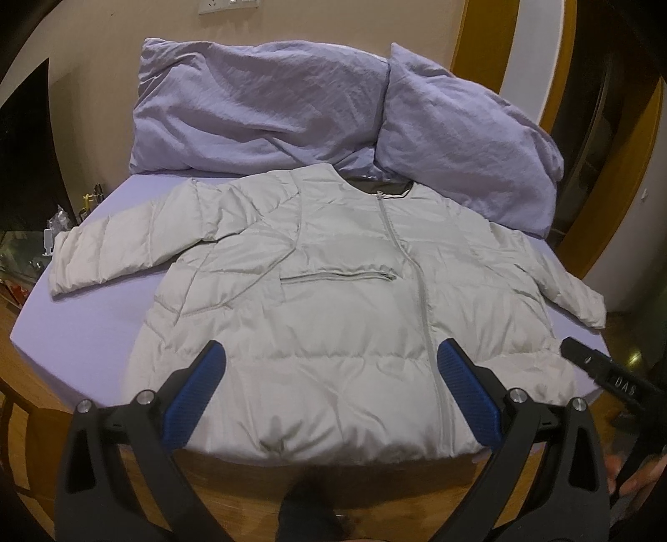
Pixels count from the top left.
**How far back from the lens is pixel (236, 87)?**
0.418 m

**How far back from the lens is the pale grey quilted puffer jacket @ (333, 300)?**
0.252 m

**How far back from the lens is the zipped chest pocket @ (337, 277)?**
0.278 m

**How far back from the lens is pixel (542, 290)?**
0.352 m

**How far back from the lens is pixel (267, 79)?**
0.410 m

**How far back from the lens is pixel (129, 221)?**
0.329 m

